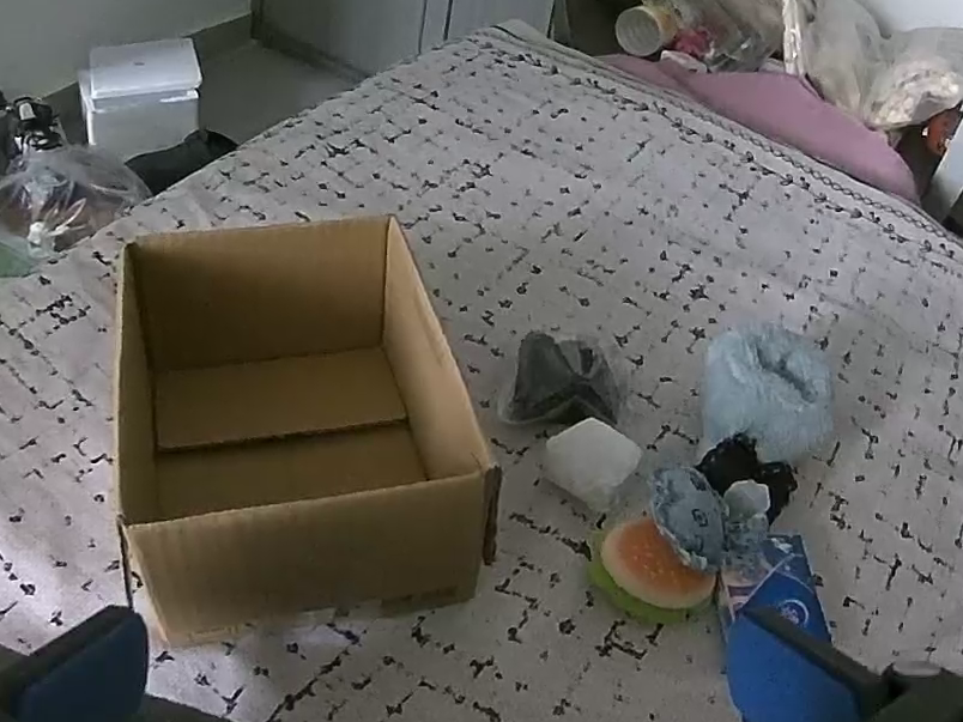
If the arm picks up objects in order from the right of the image to the left, which does it grab first, the fluffy light-blue plush at pixel column 763, row 388 or the white soft block at pixel column 591, row 457?
[1] the fluffy light-blue plush [2] the white soft block
1
If the image is revealed gradually from the bottom up, which of the burger-shaped plush at pixel column 650, row 565 or the fluffy light-blue plush at pixel column 763, row 388 appears last?
[1] the fluffy light-blue plush [2] the burger-shaped plush
1
With pixel rows counted downward from the top edge, which has the smaller row number, the blue tissue pack or the fluffy light-blue plush at pixel column 763, row 388?
[1] the fluffy light-blue plush [2] the blue tissue pack
1
Does hugging the left side of the frame give more or less clearance from the blue tissue pack than hugging the right side?
[1] less [2] more
2
If this photo were flipped top-to-bottom, on which side of centre would the fluffy light-blue plush at pixel column 763, row 388 be: left or right?
[1] right [2] left
1
With the gripper at the image centre, which of its sides is more likely to bump the blue tissue pack, right or left?
[1] left [2] right
2
